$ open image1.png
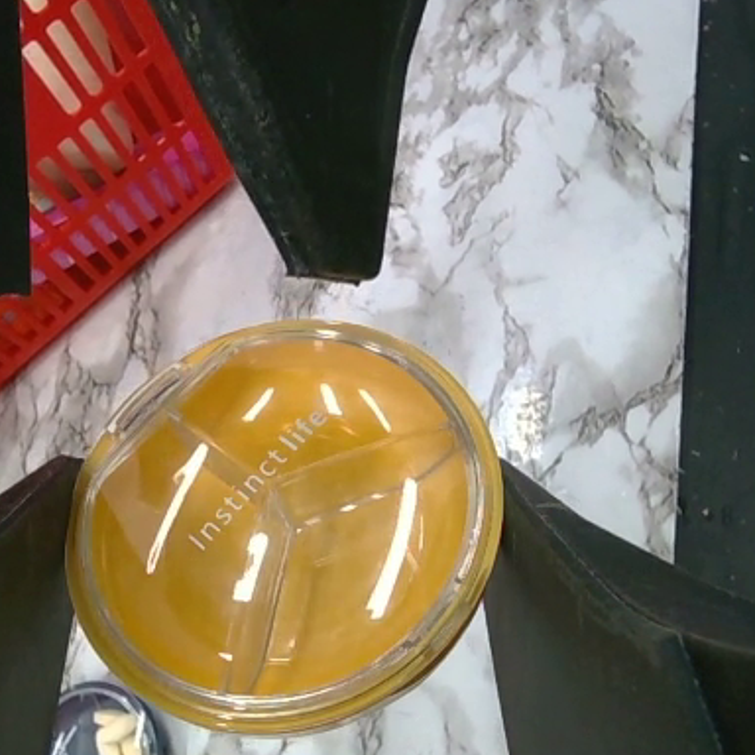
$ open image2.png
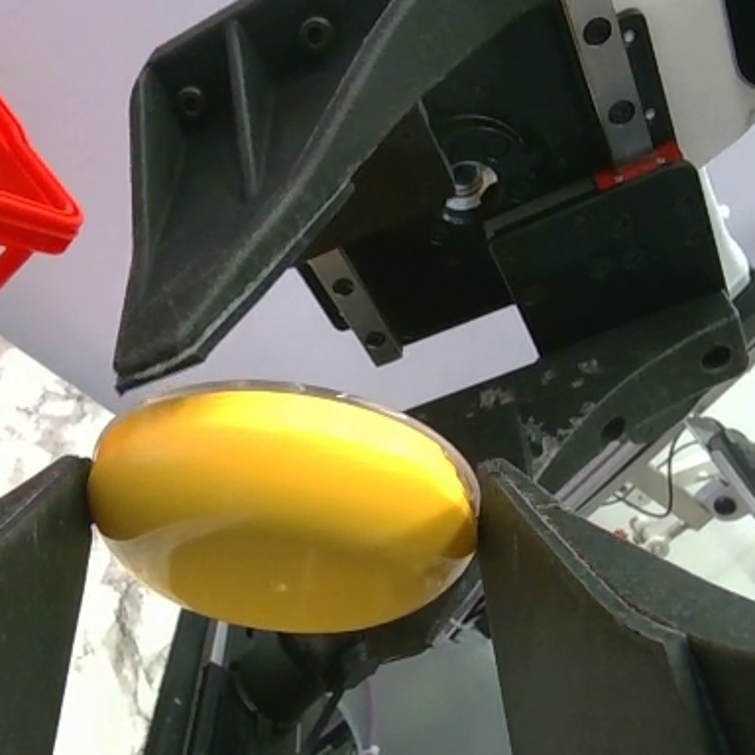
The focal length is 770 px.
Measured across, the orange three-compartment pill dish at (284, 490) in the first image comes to 72 mm.
